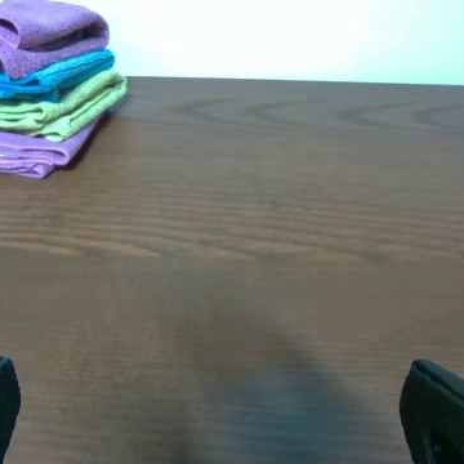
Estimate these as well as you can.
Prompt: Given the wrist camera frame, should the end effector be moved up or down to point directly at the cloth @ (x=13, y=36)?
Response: From the wrist cam's viewpoint, getting the tool on the cloth @ (x=13, y=36) means going up.

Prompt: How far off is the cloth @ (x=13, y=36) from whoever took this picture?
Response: The cloth @ (x=13, y=36) lies at roughly 36.2 centimeters from the camera.

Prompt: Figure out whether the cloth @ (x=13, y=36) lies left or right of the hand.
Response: To line up with the cloth @ (x=13, y=36), the gripper must shift left.

